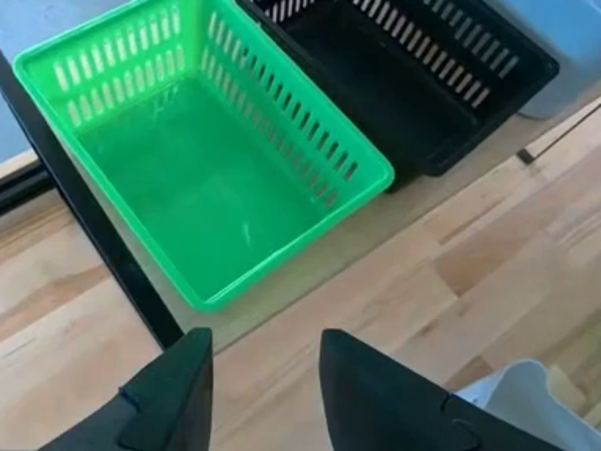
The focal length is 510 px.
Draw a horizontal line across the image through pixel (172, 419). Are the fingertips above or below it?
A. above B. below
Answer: A
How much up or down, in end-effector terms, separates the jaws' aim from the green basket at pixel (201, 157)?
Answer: up 1.2 cm
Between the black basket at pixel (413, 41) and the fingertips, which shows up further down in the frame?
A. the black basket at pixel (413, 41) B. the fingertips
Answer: B
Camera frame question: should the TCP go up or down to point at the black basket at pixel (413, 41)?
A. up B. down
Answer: A
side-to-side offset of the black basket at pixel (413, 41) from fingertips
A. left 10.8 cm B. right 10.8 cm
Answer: B
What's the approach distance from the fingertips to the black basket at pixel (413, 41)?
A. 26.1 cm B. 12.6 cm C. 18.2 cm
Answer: A
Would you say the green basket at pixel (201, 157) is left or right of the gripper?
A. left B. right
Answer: A
